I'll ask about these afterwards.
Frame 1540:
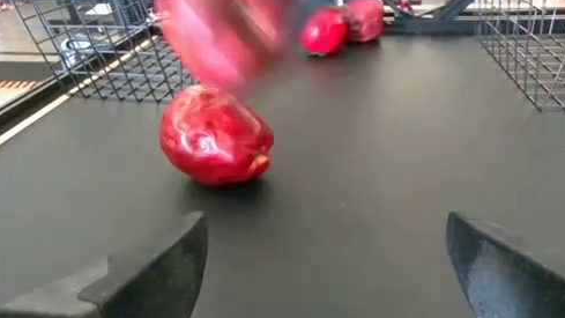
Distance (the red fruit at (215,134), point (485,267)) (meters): 0.21
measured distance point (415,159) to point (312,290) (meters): 0.16
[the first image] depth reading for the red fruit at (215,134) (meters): 0.27
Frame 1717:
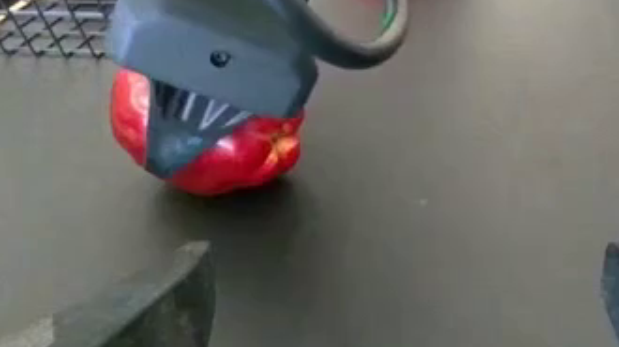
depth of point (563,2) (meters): 0.41
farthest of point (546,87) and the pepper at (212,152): point (546,87)
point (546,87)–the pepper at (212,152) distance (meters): 0.19
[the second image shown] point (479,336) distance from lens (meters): 0.21
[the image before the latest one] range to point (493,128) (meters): 0.34
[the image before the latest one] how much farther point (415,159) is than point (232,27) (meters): 0.12
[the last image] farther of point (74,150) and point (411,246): point (74,150)
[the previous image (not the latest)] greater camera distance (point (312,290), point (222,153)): point (222,153)
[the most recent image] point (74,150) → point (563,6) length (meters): 0.33
